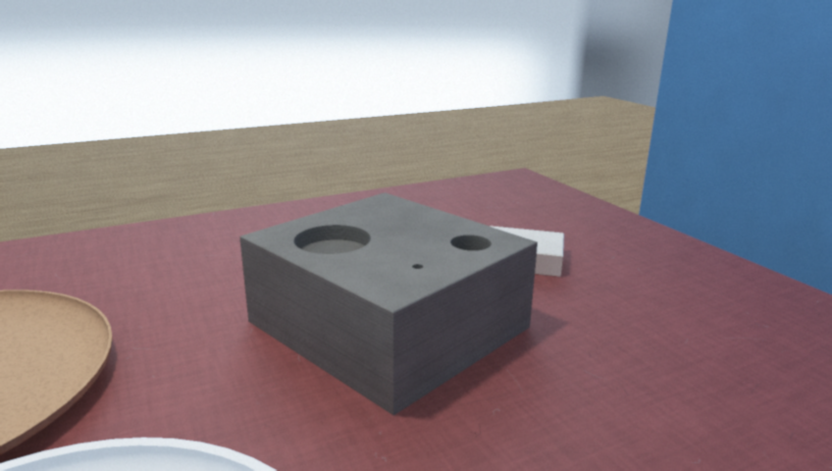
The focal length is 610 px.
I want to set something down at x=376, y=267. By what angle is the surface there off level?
0 deg.
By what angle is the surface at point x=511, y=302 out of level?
90 deg.
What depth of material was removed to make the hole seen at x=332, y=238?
0.4in.
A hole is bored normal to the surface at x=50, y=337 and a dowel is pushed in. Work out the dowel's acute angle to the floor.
90 deg.
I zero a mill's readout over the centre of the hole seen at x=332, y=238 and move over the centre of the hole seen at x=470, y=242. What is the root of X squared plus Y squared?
3.2in.
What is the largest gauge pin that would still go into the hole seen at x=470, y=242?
0.9in.
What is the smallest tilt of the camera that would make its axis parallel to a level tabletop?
22 deg.
